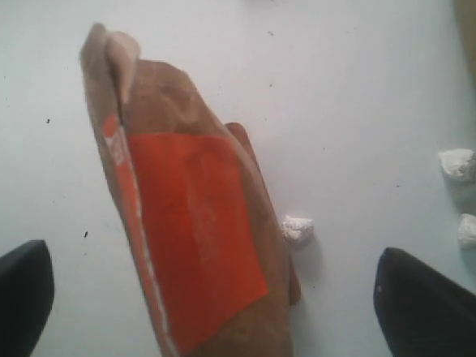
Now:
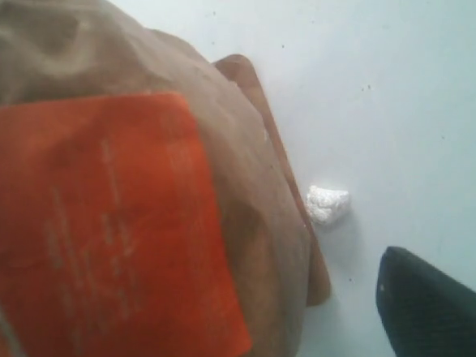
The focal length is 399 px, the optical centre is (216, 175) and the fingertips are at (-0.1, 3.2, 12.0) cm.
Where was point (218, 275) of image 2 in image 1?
[249, 245]
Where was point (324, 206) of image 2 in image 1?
[296, 229]
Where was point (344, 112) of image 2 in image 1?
[307, 164]
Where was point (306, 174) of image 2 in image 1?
[281, 206]
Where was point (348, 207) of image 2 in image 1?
[312, 231]
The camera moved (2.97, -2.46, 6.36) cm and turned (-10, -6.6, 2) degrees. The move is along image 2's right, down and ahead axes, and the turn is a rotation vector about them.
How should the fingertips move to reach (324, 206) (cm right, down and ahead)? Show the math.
Same point in image 1: (296, 229)
Lens distortion: small
Without the rotation = (296, 229) rotated by (10, 6.6, -2) degrees = (345, 156)
Shift in y = 156 - 206 = -50 px
Pixels from centre = 156 - 175 = -19 px
Depth = (focal length * move down - pixels from centre * move ahead) / shift = (399 * (-2.46) - (-19) * 6.36) / (-50) = (-981.54 - (-120.84)) / (-50) = -860.7 / (-50) = 17.2 cm
Right of the camera = (x - centre x) * depth / focal length = (324 - 216) * 17.2 / 399 = 4.7 cm
Down from the camera = (y - centre y) * depth / focal length = (206 - 175) * 17.2 / 399 = 1.3 cm
Offset = (right, down, depth) - fingertips = (4.7, 1.3, 17.2) - (-0.1, 3.2, 12.0) = (4.8, -1.9, 5.2) cm
Would closing now pinch that exact spot? no
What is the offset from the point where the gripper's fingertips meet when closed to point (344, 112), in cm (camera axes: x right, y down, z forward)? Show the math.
Same point in image 1: (307, 164)
Lens distortion: small
Without the rotation = (307, 164) rotated by (10, 6.6, -2) degrees = (358, 87)
Shift in y = 87 - 112 = -25 px
Pixels from centre = 87 - 175 = -88 px
Depth = (focal length * move down - pixels from centre * move ahead) / shift = (399 * (-2.46) - (-88) * 6.36) / (-25) = (-981.54 - (-559.68)) / (-25) = -421.86 / (-25) = 16.9 cm
Right of the camera = (x - centre x) * depth / focal length = (344 - 216) * 16.9 / 399 = 5.4 cm
Down from the camera = (y - centre y) * depth / focal length = (112 - 175) * 16.9 / 399 = -2.7 cm
Offset = (right, down, depth) - fingertips = (5.4, -2.7, 16.9) - (-0.1, 3.2, 12.0) = (5.5, -5.9, 4.9) cm
Would closing now pinch that exact spot? no
